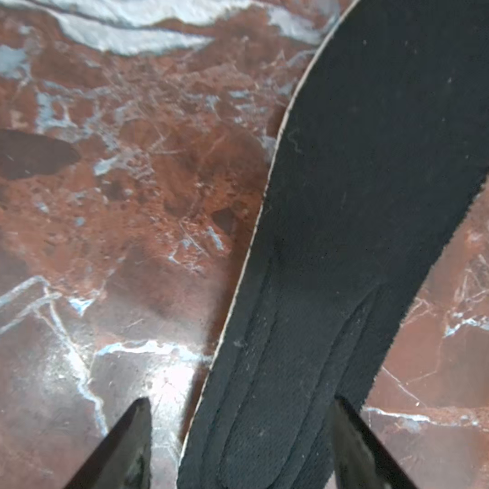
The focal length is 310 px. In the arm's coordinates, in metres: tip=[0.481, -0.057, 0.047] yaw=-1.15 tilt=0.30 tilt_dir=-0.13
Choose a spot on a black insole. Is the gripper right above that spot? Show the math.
Black insole: at (392, 133)
Going straight down, the gripper lands at: (231, 355)
Offset right in the image ≈ 0.061 m
Offset up in the image ≈ 0.081 m
Image right, in the arm's axes = (cos(yaw), sin(yaw)) = (cos(-1.15), sin(-1.15)) = (0.408, -0.913)
Image up, in the arm's axes = (-sin(yaw), cos(yaw)) = (0.913, 0.408)
Move = offset right * image right + offset up * image up = 0.061 * (0.408, -0.913) + 0.081 * (0.913, 0.408) = (0.099, -0.023) m
Goal = tip + move = (0.481, -0.057) + (0.099, -0.023) = (0.580, -0.080) m
Distance to move = sqrt(0.099^2 + (-0.023)^2) = 0.102 m
Lined up (within 0.02 m)? 0.102 >= 0.02, so no
